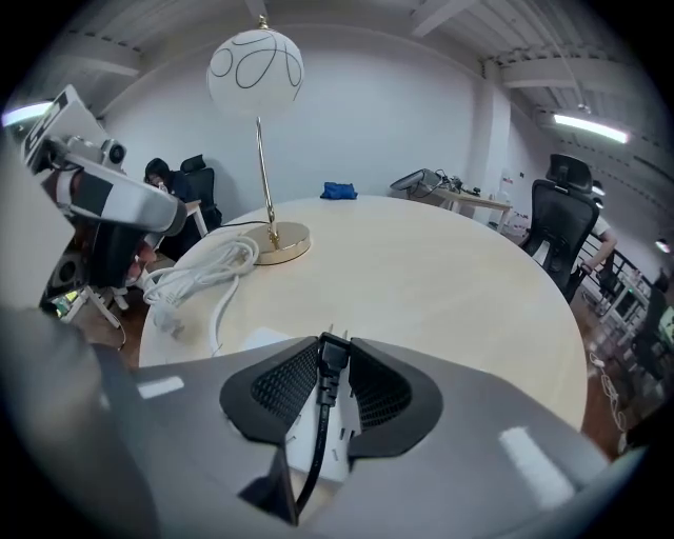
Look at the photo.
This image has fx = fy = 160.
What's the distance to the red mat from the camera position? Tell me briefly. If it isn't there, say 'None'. None
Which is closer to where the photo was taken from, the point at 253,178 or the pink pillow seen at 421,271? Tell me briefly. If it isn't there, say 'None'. None
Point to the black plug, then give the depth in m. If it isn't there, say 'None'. 328,364, 0.101 metres
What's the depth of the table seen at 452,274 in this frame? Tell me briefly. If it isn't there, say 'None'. The camera is separated from the table seen at 452,274 by 0.242 metres.
